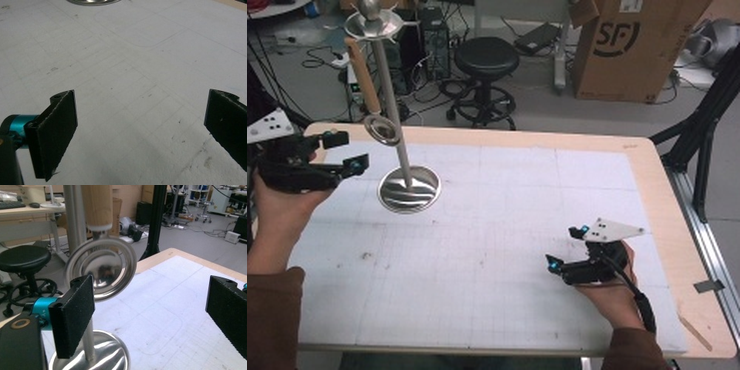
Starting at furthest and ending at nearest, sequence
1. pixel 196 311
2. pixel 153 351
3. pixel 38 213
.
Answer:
pixel 38 213 > pixel 196 311 > pixel 153 351

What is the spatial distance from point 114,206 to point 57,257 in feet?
3.03

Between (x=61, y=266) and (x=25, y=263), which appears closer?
(x=25, y=263)

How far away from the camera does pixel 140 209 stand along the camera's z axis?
3.25 m

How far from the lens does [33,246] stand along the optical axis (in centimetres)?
126.7

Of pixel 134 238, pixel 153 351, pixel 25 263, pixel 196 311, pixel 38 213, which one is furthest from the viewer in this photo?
pixel 134 238

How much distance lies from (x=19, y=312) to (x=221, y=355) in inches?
55.01

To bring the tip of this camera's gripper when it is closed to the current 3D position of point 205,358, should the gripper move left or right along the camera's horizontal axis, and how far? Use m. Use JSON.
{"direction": "right", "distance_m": 0.148}

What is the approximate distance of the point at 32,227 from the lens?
1845 millimetres

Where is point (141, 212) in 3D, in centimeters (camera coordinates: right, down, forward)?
(36.4, -128.7, 328.2)

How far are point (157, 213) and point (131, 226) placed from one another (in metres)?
1.29

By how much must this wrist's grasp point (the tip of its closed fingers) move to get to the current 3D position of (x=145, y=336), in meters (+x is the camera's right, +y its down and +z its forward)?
(0.033, 0.124, 0.258)

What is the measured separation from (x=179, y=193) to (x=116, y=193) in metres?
1.87

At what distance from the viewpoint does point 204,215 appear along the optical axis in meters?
4.32

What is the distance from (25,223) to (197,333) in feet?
6.47

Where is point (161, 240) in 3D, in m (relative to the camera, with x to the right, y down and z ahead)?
(0.646, -0.642, 2.836)

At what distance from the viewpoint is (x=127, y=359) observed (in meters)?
0.32

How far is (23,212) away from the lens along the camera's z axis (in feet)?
4.39

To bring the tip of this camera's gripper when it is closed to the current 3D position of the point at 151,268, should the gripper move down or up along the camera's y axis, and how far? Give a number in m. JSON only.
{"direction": "up", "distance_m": 0.045}

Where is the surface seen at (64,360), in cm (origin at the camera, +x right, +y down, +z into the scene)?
(-10.7, 15.2, 31.2)

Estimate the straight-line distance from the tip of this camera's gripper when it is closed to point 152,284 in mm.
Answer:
440

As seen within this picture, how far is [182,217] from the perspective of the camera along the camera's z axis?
4070mm

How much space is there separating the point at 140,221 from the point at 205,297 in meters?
3.13

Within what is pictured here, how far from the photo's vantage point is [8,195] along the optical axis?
1605mm

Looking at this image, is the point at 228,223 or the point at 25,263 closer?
the point at 25,263

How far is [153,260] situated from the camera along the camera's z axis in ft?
2.35

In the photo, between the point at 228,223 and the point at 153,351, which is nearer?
the point at 153,351
